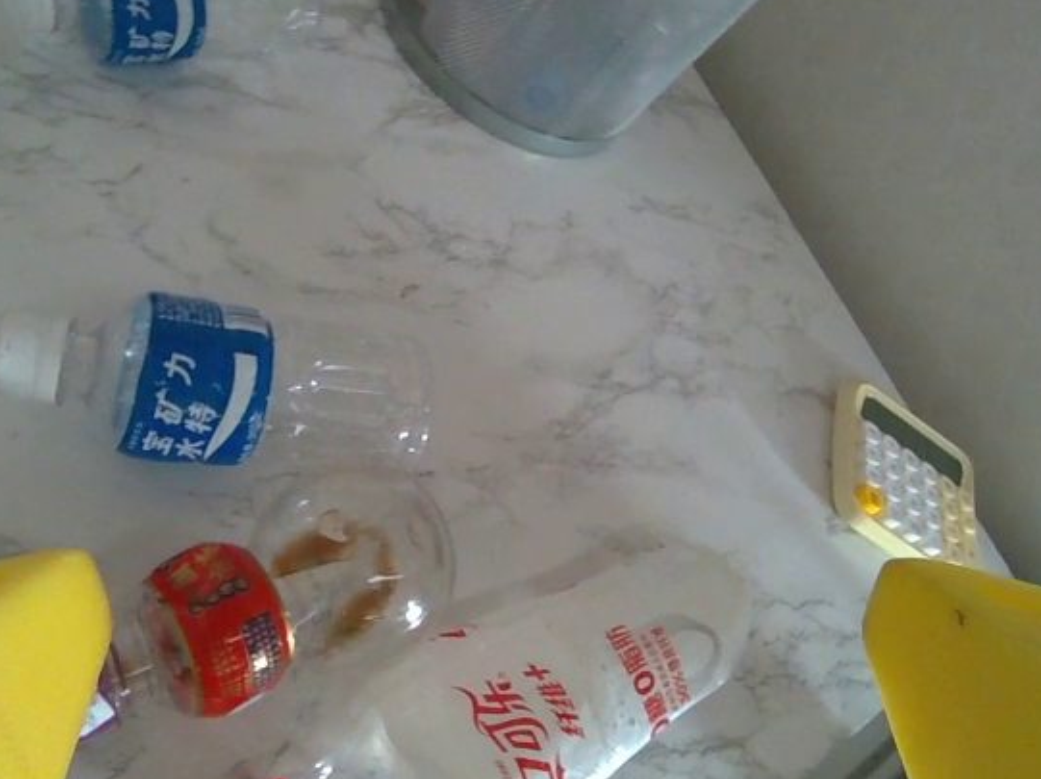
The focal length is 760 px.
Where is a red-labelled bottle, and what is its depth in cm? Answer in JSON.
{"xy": [231, 628], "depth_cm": 23.9}
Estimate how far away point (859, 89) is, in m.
0.664
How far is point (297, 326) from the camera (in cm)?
36.9
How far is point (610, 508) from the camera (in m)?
0.409
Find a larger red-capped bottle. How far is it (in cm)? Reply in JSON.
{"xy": [578, 695], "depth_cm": 29.2}
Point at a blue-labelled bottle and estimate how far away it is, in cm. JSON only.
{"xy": [189, 379], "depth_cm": 26.5}
